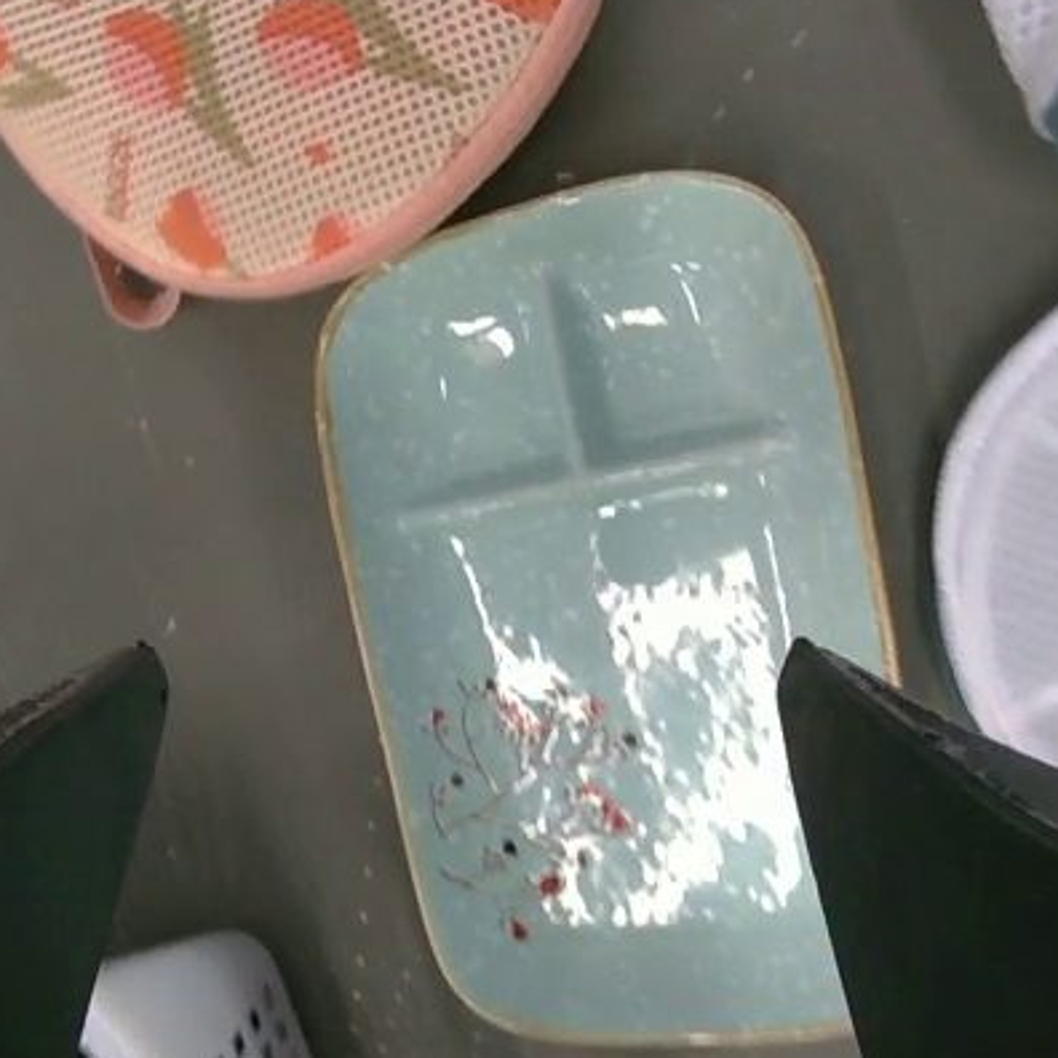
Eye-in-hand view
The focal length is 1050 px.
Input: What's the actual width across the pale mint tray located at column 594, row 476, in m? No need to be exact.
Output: 0.13 m
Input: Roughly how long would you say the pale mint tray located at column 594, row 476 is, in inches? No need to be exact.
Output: 9 in
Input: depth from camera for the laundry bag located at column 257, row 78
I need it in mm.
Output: 255 mm
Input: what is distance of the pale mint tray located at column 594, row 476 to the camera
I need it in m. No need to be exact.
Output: 0.28 m
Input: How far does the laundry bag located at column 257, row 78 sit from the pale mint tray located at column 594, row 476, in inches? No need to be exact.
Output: 5 in
